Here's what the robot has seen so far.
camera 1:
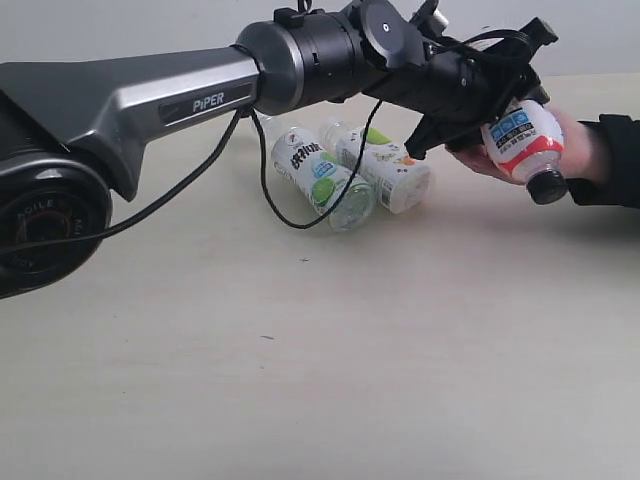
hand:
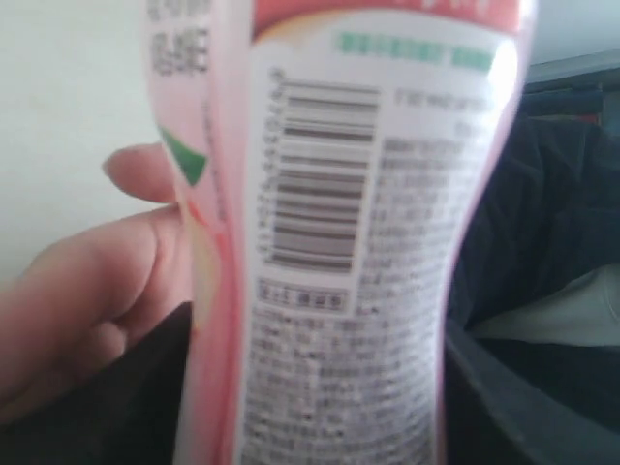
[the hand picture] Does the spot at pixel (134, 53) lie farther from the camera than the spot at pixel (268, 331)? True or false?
True
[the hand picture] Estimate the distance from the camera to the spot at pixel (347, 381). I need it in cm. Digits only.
6.6
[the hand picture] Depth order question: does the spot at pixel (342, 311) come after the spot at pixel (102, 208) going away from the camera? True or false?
False
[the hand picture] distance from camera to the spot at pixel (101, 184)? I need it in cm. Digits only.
23.5
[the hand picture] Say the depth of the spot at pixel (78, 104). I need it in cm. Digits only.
22.7
